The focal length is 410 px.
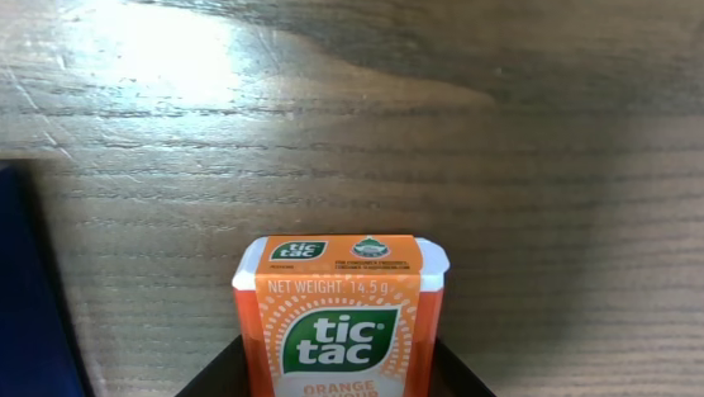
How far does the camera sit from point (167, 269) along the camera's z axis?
0.086 metres

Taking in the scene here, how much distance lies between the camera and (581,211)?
0.090 m

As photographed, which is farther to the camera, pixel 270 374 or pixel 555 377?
pixel 555 377

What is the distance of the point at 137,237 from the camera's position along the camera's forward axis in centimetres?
8.3

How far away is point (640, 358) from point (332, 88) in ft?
0.335

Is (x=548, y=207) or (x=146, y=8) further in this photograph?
(x=548, y=207)

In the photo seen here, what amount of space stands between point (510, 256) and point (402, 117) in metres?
0.040

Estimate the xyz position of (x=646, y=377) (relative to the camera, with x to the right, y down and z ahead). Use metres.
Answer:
(0.076, 0.046, 0.109)

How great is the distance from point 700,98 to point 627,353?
62 mm

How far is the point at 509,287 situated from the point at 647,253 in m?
0.032

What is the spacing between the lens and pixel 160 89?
0.241ft

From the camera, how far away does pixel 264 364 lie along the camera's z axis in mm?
76

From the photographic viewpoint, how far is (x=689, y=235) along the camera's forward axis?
3.71 inches

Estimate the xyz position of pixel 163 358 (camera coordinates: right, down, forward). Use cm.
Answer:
(-4.5, 3.8, 9.5)

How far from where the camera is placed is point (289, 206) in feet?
0.274

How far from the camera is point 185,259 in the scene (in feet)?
0.282
